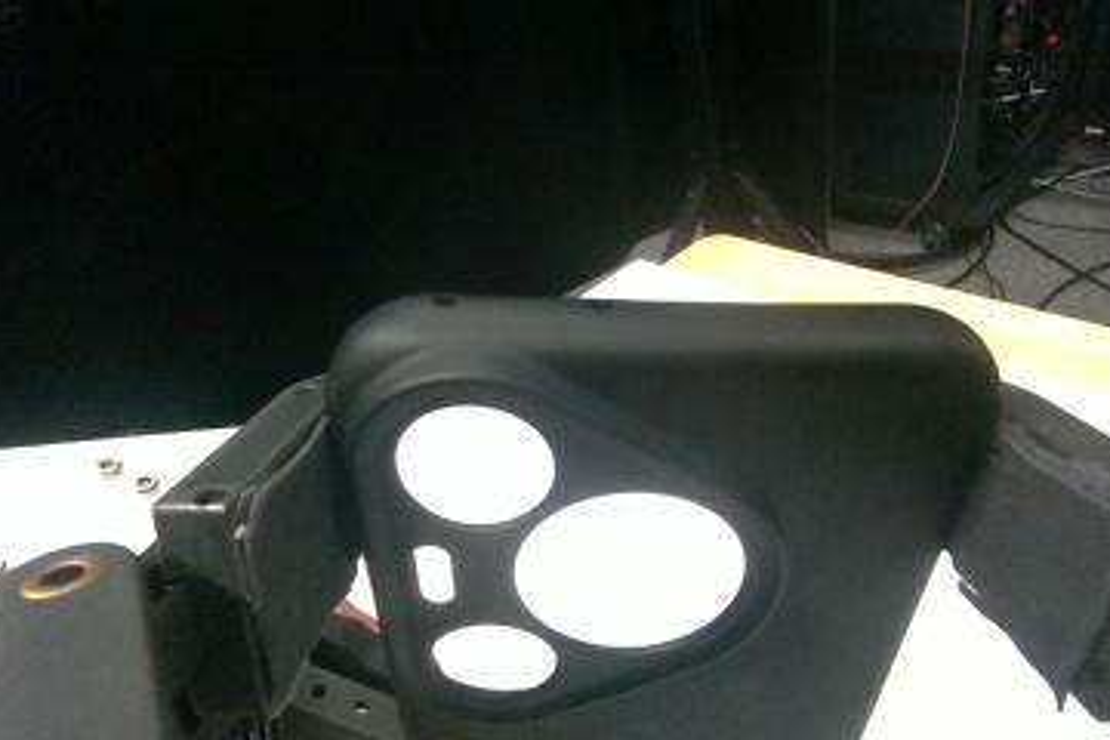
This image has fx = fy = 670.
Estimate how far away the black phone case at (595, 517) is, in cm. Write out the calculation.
Real span ≈ 7.4 cm
Opposite edges: (359, 517), (954, 517)
Span in pixels = 954 - 359 = 595 px
Depth = focal length × real span / span in pixels = 670 × 7.4 / 595 = 8.3 cm
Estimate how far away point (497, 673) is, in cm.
9.2
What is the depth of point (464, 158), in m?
1.19
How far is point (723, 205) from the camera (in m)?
1.55
